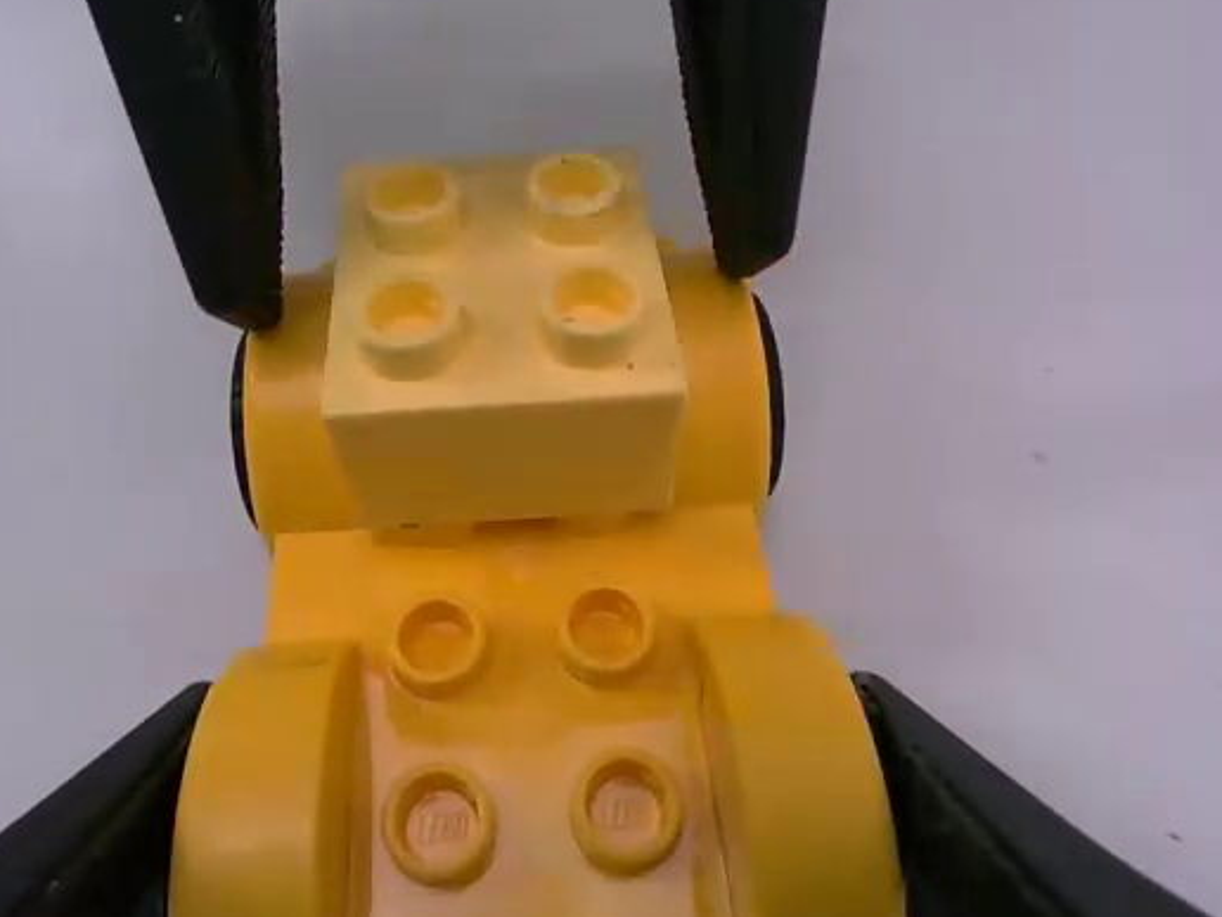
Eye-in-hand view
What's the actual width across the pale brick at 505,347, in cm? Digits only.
3.2
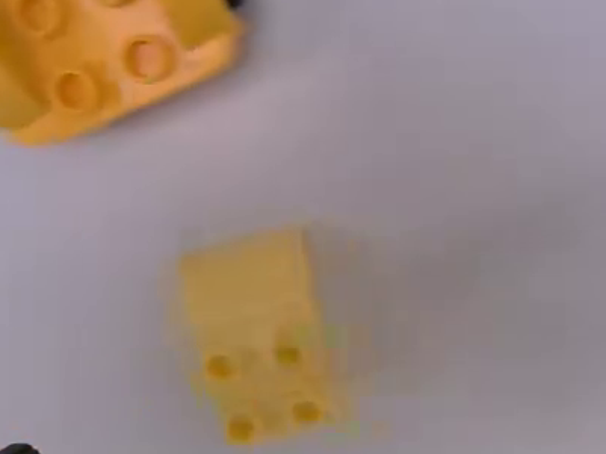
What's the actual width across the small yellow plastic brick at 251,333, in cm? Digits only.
3.1
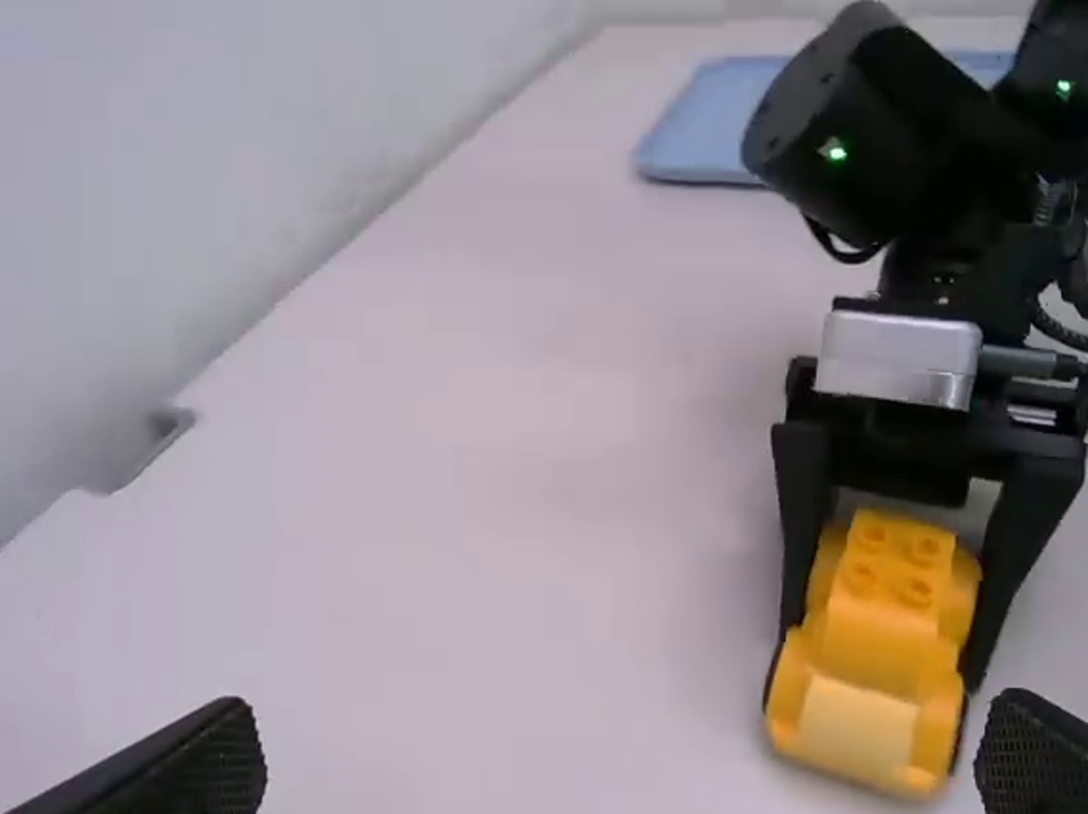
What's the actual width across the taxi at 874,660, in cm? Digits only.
5.1
